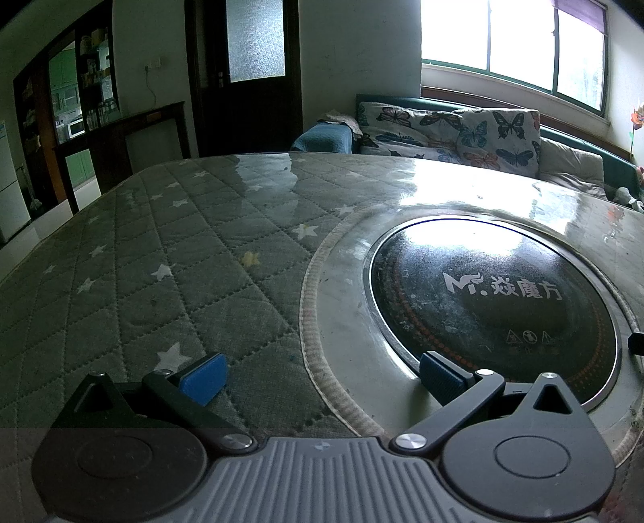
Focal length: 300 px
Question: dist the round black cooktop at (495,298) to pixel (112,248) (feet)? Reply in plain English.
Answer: Best guess: 1.2 ft.

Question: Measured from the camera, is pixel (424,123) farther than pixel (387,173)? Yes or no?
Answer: Yes.

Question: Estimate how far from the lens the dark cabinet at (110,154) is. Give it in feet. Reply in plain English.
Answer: Approximately 6.7 ft.

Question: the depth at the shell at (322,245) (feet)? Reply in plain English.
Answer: I don't see the shell anywhere in the frame.

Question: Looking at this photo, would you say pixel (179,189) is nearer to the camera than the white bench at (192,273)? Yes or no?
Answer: I don't see the white bench anywhere in the frame.

